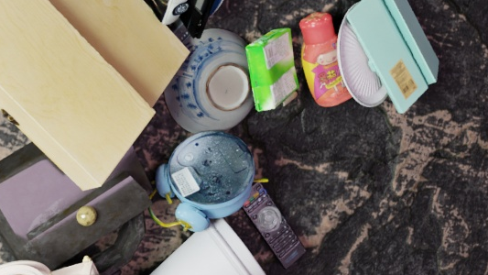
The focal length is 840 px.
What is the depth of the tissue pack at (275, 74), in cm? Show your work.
Endpoints: (267, 32), (278, 107)
Actual size ≈ 10.5 cm
Apparent size = √((278 - 267)² + (107 - 32)²) = 76 px
Distance from the camera = focal length · actual size / apparent size = 840 · 10.5 / 76 = 116.1 cm
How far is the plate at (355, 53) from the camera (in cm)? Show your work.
Endpoints: (342, 21), (377, 106)
Actual size ≈ 13.6 cm
Apparent size = √((377 - 342)² + (106 - 21)²) = 92 px
Distance from the camera = focal length · actual size / apparent size = 840 · 13.6 / 92 = 124.2 cm
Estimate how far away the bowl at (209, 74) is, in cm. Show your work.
Endpoints: (209, 28), (209, 131)
Actual size ≈ 14.1 cm
Apparent size = 131 - 28 = 103 px
Distance from the camera = focal length · actual size / apparent size = 840 · 14.1 / 103 = 115.0 cm
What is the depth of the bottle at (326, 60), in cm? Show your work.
Endpoints: (311, 13), (333, 106)
Actual size ≈ 14.0 cm
Apparent size = √((333 - 311)² + (106 - 13)²) = 96 px
Distance from the camera = focal length · actual size / apparent size = 840 · 14.0 / 96 = 122.5 cm
